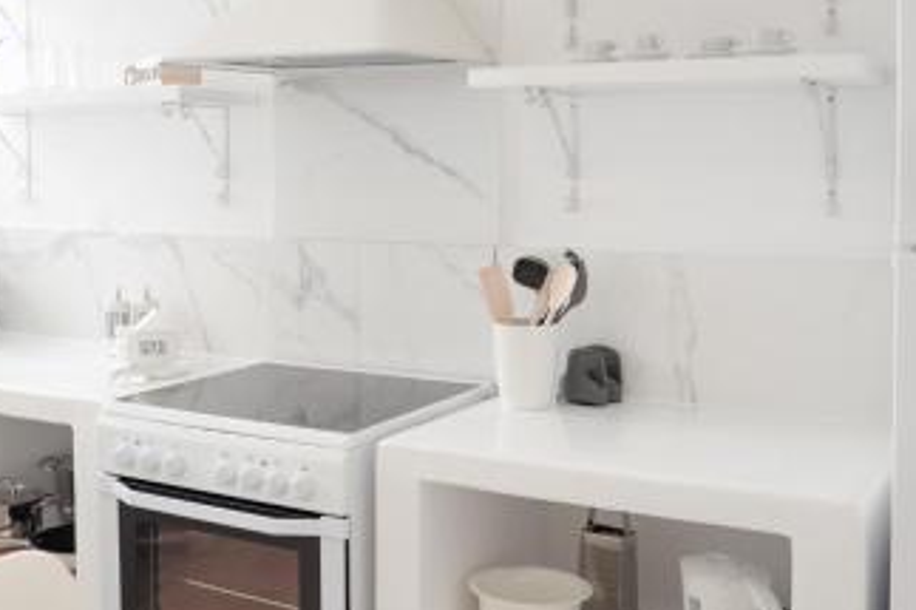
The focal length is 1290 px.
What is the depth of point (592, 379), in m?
2.74
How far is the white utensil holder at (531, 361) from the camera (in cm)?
268.8
